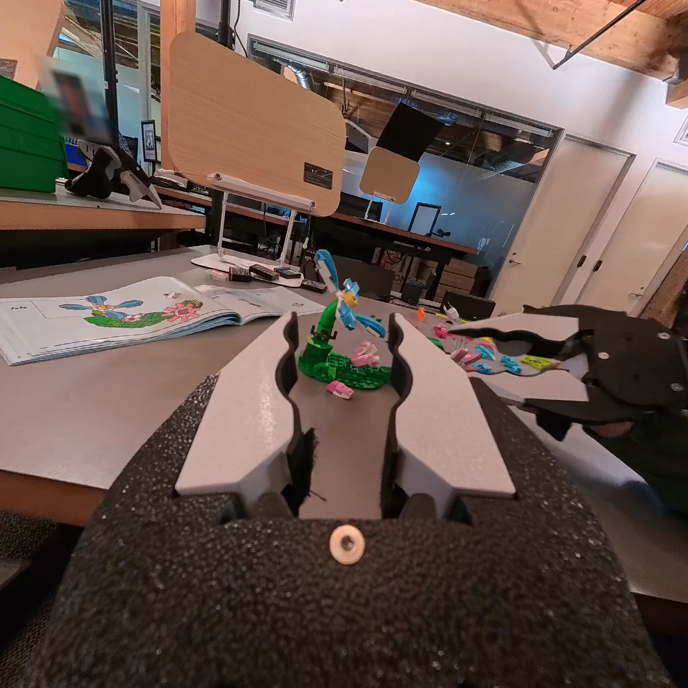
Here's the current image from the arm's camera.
Operator: In this picture, how far from the camera is the open instruction booklet at (123, 316)?
Robot: 30 cm
Operator: In this picture, how far from the camera is the spot at (52, 432)?
Robot: 16 cm
Operator: In this picture, how far from the camera is the wide grey table at (93, 417)?
Robot: 18 cm
